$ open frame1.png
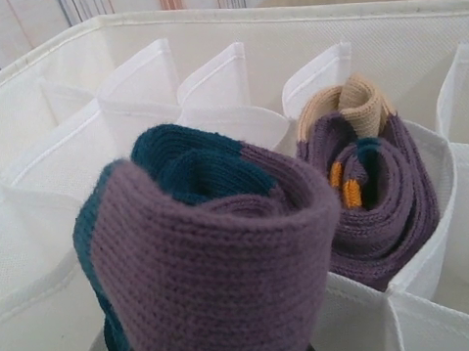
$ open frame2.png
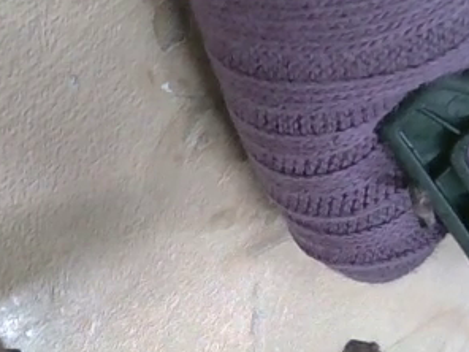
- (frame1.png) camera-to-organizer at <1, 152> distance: 23.7 centimetres
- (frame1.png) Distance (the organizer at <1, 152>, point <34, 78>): 6.1 centimetres
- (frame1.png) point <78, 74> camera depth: 28.6 centimetres
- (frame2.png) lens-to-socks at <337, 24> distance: 9.0 centimetres
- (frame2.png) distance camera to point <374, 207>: 11.7 centimetres
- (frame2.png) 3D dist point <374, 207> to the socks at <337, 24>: 3.9 centimetres
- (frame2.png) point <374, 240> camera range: 12.2 centimetres
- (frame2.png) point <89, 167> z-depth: 9.9 centimetres
